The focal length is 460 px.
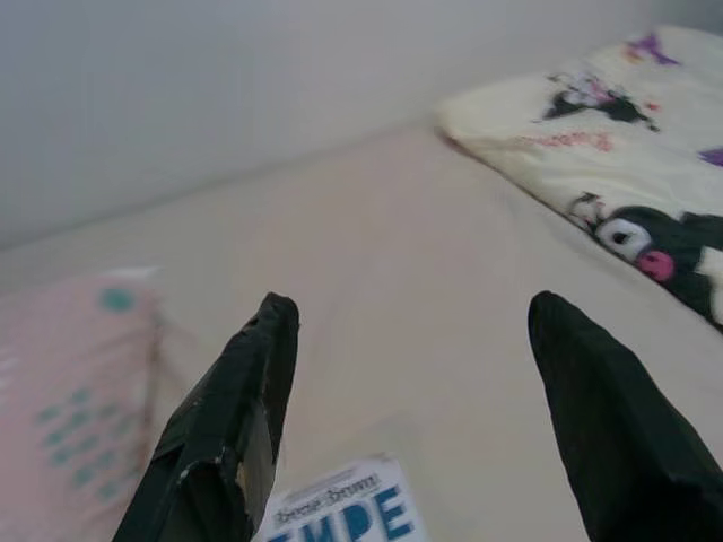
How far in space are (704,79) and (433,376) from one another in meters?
0.821

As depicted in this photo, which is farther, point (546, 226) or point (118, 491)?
point (546, 226)

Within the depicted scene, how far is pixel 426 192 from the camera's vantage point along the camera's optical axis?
776mm

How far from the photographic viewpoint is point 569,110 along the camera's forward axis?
818 millimetres

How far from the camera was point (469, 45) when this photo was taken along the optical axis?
0.909 metres

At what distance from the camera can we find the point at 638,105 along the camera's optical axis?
817mm

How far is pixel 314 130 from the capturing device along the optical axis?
0.884 m

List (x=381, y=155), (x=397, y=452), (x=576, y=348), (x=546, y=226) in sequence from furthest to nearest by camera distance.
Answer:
(x=381, y=155) > (x=546, y=226) > (x=397, y=452) > (x=576, y=348)

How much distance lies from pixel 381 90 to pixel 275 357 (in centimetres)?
88.8

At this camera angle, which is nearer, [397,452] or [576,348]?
[576,348]

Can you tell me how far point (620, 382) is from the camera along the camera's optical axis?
0.071m

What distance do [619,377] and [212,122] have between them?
851 mm

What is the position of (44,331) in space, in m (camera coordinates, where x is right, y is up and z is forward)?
(-0.311, -0.059, 0.430)

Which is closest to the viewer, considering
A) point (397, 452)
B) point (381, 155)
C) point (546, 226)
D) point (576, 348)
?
point (576, 348)

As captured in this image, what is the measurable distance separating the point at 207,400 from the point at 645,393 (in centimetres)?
6.6

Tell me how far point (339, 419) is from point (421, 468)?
9.8 centimetres

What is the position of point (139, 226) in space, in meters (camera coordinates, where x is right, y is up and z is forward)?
(-0.409, 0.077, 0.803)

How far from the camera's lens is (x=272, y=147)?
2.863ft

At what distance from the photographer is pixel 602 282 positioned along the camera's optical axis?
1.869 ft

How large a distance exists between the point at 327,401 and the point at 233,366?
43.5cm

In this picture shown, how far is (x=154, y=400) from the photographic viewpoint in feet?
1.668

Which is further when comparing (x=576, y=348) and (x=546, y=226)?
(x=546, y=226)

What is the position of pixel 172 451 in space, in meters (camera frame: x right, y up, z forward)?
(-0.028, -0.025, 0.063)
